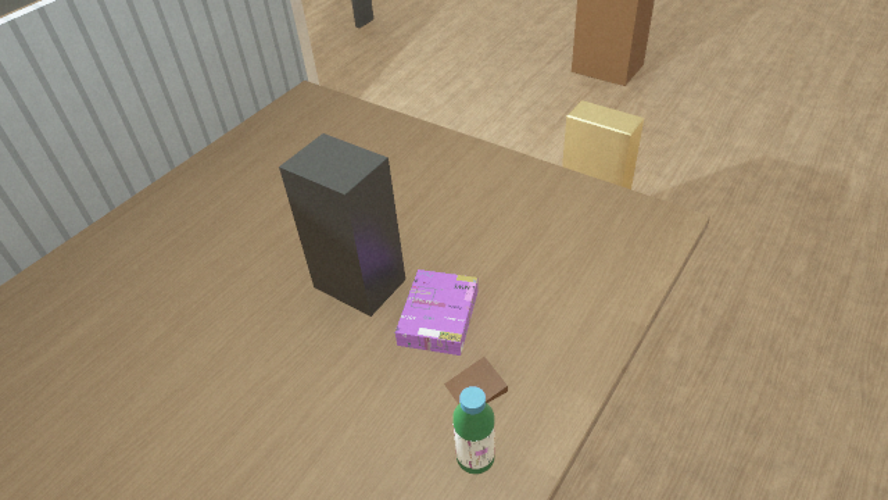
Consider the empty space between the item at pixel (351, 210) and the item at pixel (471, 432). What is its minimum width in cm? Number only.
26.8
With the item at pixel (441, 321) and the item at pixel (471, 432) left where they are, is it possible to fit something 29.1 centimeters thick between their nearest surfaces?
nope
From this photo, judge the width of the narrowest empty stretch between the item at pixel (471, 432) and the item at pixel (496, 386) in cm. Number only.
3.8
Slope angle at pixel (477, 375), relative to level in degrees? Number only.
13
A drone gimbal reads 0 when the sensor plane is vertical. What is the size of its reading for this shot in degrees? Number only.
44
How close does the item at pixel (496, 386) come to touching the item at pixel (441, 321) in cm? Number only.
2.9
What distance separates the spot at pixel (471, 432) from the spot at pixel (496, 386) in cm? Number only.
15.6
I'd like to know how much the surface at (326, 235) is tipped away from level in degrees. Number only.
90
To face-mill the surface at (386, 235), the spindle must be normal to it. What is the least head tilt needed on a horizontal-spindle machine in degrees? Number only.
0
